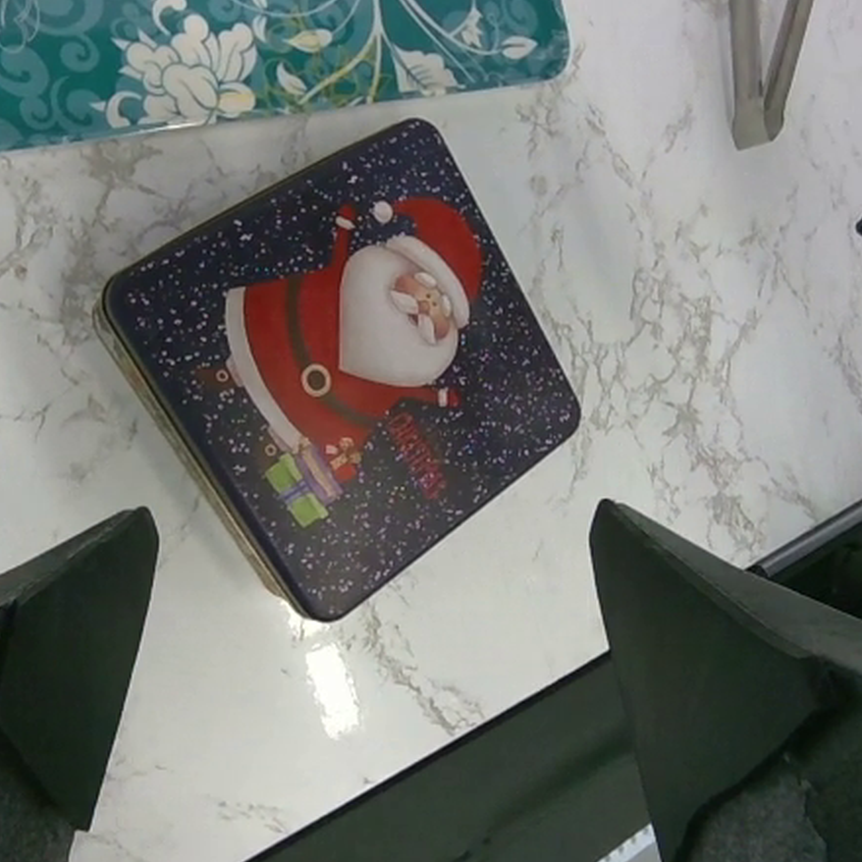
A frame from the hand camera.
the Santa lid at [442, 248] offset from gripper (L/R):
1.2 inches right
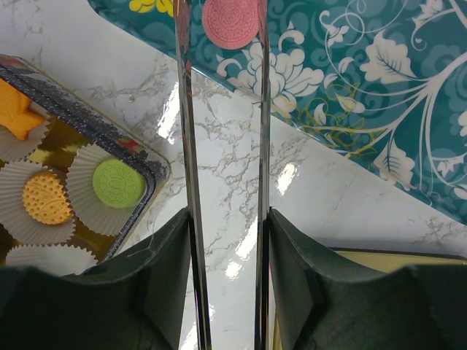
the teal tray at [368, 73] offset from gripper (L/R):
4.3 inches right
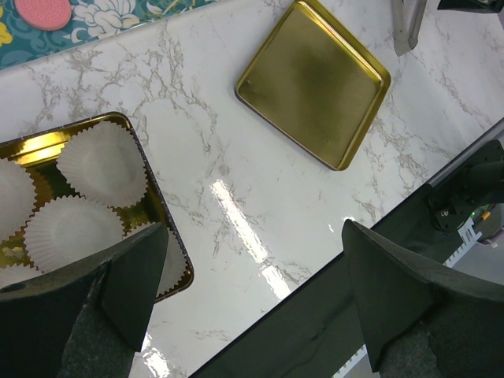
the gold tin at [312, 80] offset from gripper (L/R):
2.9 inches right
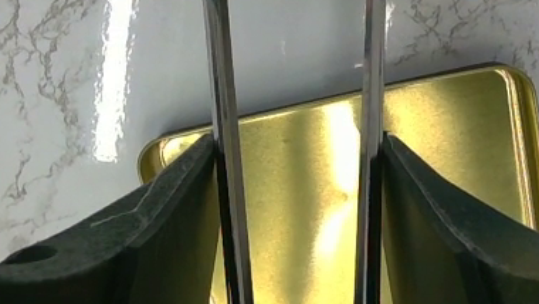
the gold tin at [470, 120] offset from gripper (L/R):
3.0 inches right
